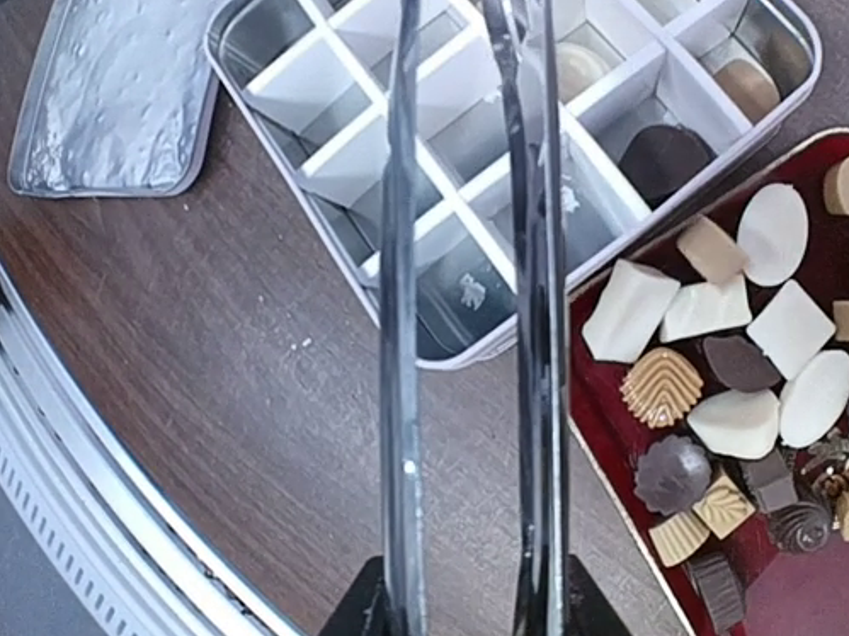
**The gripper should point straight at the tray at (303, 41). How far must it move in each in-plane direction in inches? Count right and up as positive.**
[-2.6, 3.4]

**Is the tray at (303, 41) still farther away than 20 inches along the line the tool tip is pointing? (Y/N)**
N

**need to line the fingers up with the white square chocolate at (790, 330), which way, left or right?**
right

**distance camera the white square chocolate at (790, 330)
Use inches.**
7.4

